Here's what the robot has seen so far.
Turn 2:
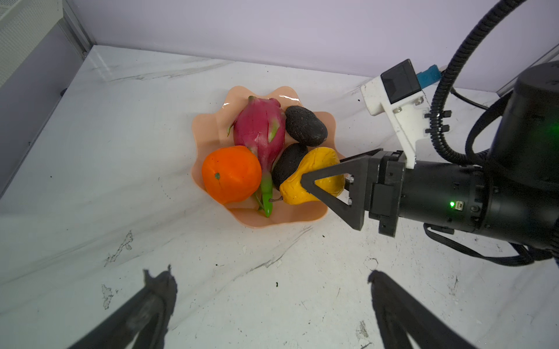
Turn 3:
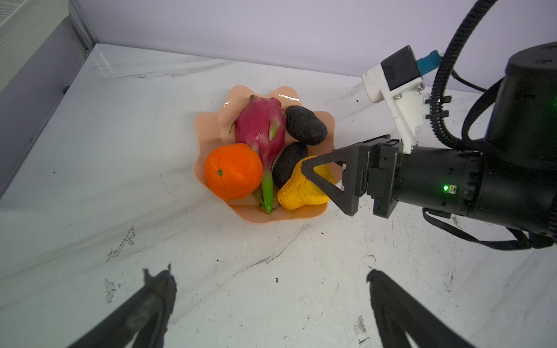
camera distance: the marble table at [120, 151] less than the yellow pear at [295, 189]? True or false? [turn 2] false
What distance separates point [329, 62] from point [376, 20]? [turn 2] 0.127 m
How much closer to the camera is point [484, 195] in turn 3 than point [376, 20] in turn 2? 0.303 m
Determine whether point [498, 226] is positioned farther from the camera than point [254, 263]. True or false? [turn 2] false
